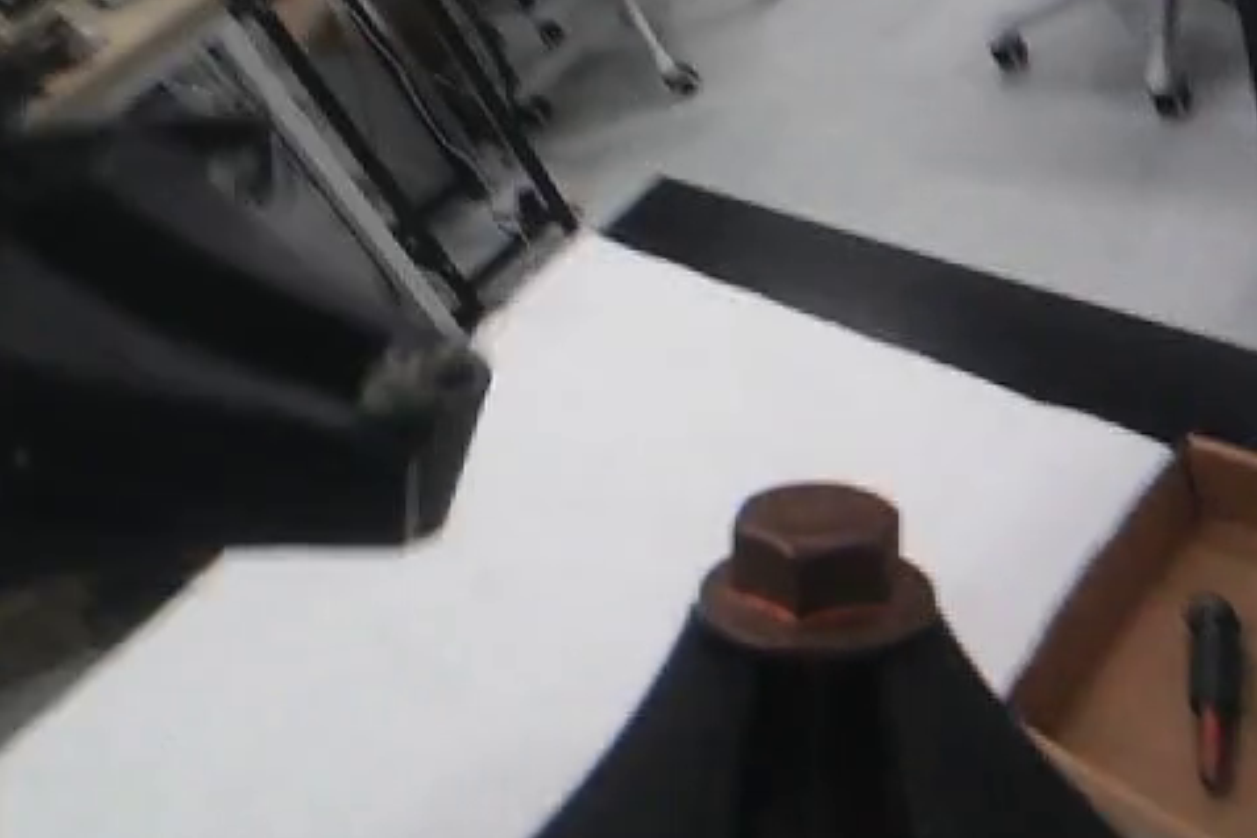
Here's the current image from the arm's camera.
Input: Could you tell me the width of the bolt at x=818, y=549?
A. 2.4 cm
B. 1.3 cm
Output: B
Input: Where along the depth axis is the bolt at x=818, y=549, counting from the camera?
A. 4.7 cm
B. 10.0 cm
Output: B
